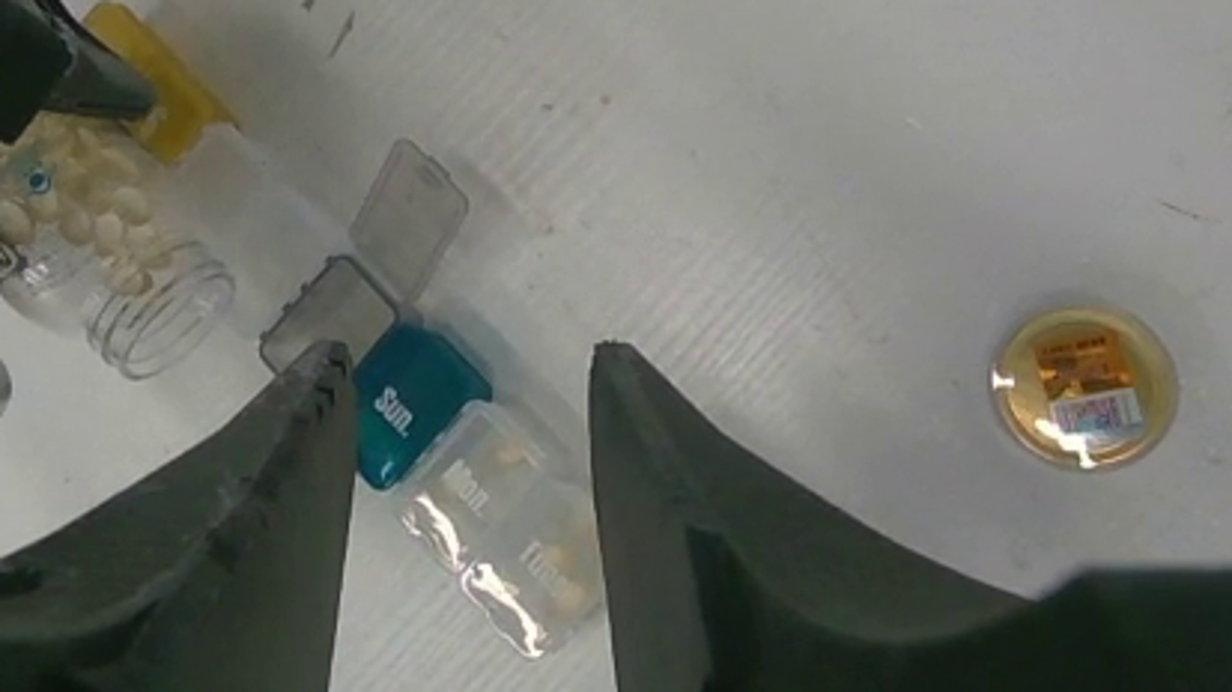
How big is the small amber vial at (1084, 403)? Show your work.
Real span ≈ 3.7 cm
Endpoints: (1084, 308), (1084, 469)
Span in the image = 469 - 308 = 161 px
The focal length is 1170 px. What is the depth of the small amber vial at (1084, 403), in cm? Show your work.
Distance = focal length × real span / span in the image = 1170 × 3.7 / 161 = 26.9 cm
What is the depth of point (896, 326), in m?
0.290
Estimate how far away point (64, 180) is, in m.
0.270
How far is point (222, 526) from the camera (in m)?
0.086
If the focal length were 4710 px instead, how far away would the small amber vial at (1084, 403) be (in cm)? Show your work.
Distance = focal length × real span / span in the image = 4710 × 3.7 / 161 = 108.2 cm
